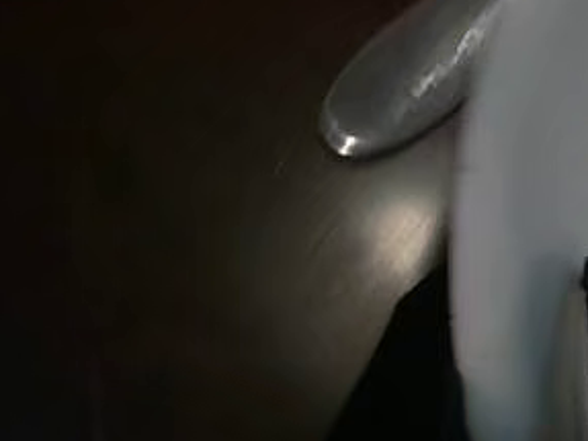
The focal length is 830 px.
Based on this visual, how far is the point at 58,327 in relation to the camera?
12.8 centimetres

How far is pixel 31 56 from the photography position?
135 mm

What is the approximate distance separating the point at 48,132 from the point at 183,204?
24mm

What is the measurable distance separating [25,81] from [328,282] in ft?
0.184

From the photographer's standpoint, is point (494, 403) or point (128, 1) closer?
point (494, 403)

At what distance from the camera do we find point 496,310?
0.279 feet

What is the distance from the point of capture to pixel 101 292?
5.05 inches

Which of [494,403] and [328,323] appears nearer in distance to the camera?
[494,403]

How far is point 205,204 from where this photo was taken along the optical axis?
128 millimetres

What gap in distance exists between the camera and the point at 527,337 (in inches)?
3.36

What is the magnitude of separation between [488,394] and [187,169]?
0.064 meters

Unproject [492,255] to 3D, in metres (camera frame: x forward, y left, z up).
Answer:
(0.088, -0.021, -0.004)

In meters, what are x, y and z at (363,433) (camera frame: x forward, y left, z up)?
(0.073, -0.006, -0.019)

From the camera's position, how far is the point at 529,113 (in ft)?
0.319

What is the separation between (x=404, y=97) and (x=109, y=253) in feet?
0.161

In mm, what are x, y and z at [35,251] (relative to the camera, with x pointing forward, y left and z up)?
(130, 37, -4)

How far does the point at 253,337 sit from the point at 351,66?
0.043 metres

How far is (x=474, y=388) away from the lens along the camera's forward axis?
0.267 ft

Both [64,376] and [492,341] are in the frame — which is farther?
[64,376]

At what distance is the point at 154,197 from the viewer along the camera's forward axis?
0.129m
